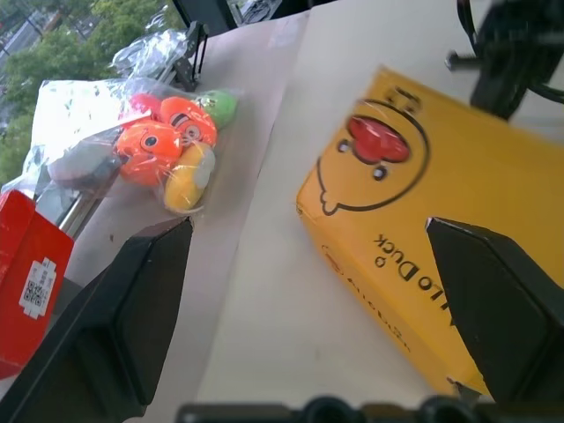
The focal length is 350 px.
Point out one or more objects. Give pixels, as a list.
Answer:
- shoebox (476, 181)

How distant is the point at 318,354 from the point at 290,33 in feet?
1.75

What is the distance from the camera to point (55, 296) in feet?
1.03

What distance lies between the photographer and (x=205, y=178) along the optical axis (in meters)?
0.40

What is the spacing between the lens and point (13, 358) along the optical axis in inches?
10.41

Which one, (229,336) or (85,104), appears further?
(85,104)

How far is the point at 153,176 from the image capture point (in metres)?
0.40

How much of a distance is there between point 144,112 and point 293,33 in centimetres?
31.7

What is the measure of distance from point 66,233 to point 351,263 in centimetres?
29.2

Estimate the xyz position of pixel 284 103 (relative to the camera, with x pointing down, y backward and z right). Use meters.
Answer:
(-0.152, -0.479, 0.005)

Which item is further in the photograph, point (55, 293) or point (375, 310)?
point (55, 293)

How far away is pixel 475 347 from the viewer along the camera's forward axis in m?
0.08

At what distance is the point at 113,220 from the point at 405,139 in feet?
1.25

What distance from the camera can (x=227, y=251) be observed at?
1.189 feet

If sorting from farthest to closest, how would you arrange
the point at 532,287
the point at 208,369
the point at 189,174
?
1. the point at 189,174
2. the point at 208,369
3. the point at 532,287

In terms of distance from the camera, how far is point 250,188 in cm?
40.5

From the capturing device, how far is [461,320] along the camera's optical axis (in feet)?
0.28

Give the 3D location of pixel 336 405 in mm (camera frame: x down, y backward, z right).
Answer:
(30, -53, 9)
